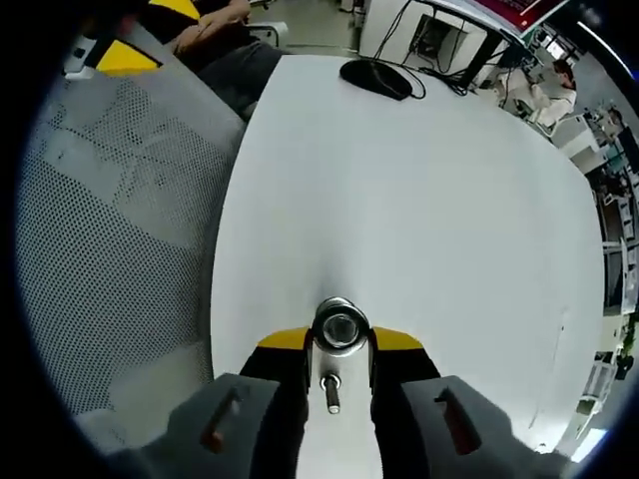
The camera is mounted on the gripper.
> how far apart the spot at (456, 173) and the spot at (315, 126)
[cm]
19.0cm.
> In this photo, does the spot at (199, 186) lie less than 27cm from the point the shot was taken from? Write 1 for yes and 0 for no.
1
> What's the distance to the spot at (443, 209) from the camera position in cm?
22.0cm.
> Depth estimate for the spot at (182, 170), please. [cm]
16.7cm.
